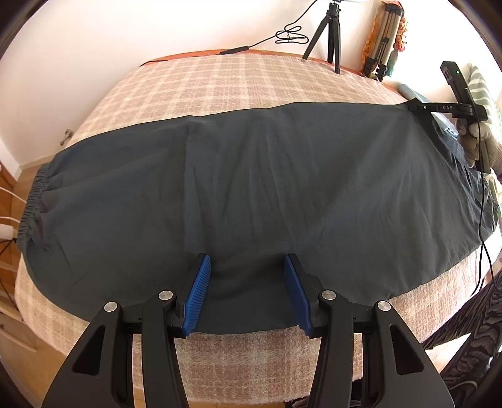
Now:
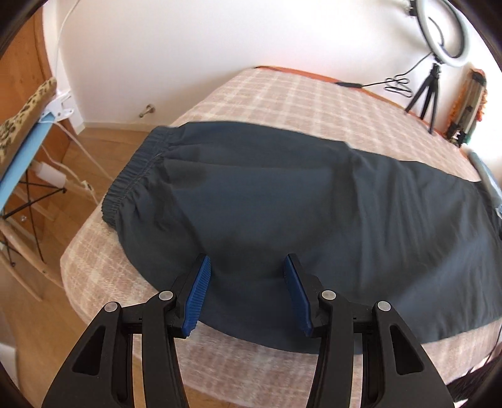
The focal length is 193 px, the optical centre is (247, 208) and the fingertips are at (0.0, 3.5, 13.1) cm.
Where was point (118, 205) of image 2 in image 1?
[22, 240]
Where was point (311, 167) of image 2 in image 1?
[142, 154]
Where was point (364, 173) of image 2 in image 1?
[202, 138]
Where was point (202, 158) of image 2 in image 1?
[65, 183]
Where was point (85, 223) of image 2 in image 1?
[19, 262]
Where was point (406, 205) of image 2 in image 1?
[266, 155]
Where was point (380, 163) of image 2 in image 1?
[232, 119]
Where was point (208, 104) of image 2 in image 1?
[86, 124]
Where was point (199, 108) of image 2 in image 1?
[80, 129]
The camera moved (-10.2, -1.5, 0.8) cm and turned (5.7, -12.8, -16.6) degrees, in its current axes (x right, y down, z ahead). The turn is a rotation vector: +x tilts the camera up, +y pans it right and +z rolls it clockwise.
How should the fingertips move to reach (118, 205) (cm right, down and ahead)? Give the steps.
Match in image 1: (22, 240)
Lens distortion: too large to triangulate
Depth ≈ 13.0 cm
Right of the camera ≈ -10.3 cm
Down from the camera ≈ -0.2 cm
From the fingertips = (right, down, depth) - fingertips = (-10.3, -0.2, 13.0) - (0.0, 3.5, 13.1) = (-10.3, -3.7, -0.1) cm
Between the fingers? no
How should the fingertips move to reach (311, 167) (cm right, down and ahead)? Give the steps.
Match in image 1: (142, 154)
Lens distortion: too large to triangulate
Depth ≈ 16.6 cm
Right of the camera ≈ 5.9 cm
Down from the camera ≈ -3.7 cm
From the fingertips = (right, down, depth) - fingertips = (5.9, -3.7, 16.6) - (0.0, 3.5, 13.1) = (5.9, -7.2, 3.5) cm
Between the fingers? no
